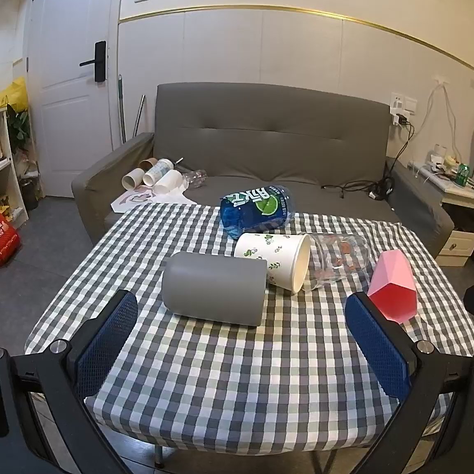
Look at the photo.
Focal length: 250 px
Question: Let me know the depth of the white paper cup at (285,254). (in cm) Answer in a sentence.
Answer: Looking through the camera, the white paper cup at (285,254) is about 27.8 centimeters away.

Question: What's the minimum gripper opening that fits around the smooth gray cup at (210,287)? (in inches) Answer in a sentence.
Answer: A gripper closing on the smooth gray cup at (210,287) needs an opening of about 2.6 inches.

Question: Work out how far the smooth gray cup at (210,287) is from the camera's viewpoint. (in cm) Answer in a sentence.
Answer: Looking through the camera, the smooth gray cup at (210,287) is about 23.2 centimeters away.

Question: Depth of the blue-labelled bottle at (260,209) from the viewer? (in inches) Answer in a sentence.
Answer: The distance between the lens and the blue-labelled bottle at (260,209) is 15.2 inches.

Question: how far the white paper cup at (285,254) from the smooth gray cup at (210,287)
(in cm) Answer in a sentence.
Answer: From the white paper cup at (285,254) to the smooth gray cup at (210,287) it is 9.5 centimeters.

